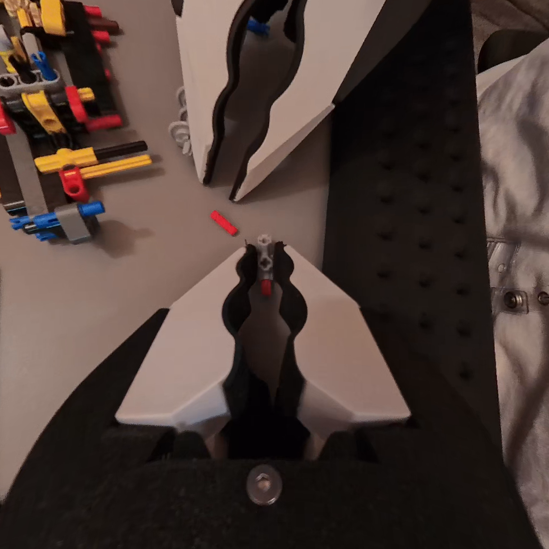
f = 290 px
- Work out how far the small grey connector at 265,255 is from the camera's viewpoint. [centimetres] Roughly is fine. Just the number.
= 14
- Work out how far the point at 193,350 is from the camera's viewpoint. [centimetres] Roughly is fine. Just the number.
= 8
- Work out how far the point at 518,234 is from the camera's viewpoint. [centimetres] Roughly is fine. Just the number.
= 17
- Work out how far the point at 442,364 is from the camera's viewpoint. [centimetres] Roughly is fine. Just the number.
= 14
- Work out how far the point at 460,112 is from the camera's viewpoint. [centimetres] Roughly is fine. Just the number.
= 19
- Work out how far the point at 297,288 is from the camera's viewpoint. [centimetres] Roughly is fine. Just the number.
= 10
